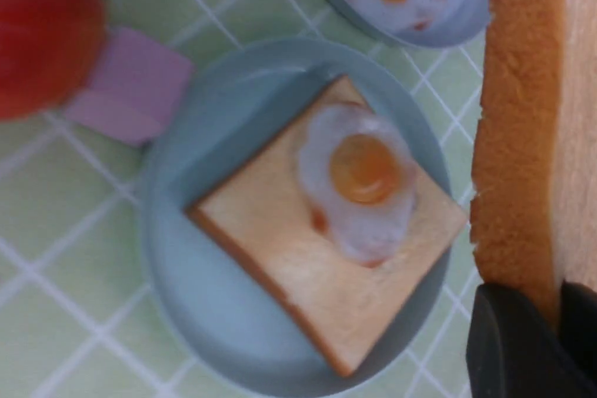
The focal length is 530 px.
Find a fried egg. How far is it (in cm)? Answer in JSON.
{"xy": [355, 163], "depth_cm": 27.7}
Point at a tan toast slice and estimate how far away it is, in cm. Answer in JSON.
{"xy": [342, 298], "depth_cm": 26.3}
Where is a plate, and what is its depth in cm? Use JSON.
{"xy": [253, 90], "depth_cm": 28.5}
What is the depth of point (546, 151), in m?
0.099
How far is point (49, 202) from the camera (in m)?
0.224
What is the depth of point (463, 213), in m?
0.313
